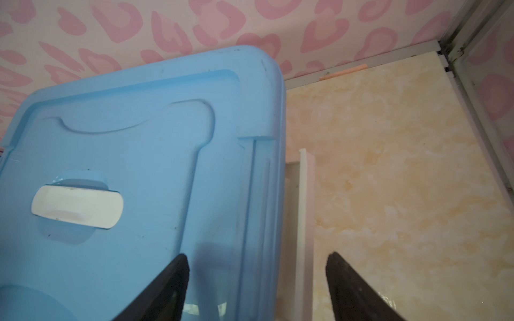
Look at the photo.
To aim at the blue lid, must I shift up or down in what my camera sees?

Up

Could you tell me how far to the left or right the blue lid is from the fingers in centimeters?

6.2 cm left

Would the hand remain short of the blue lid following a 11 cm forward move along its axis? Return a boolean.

False

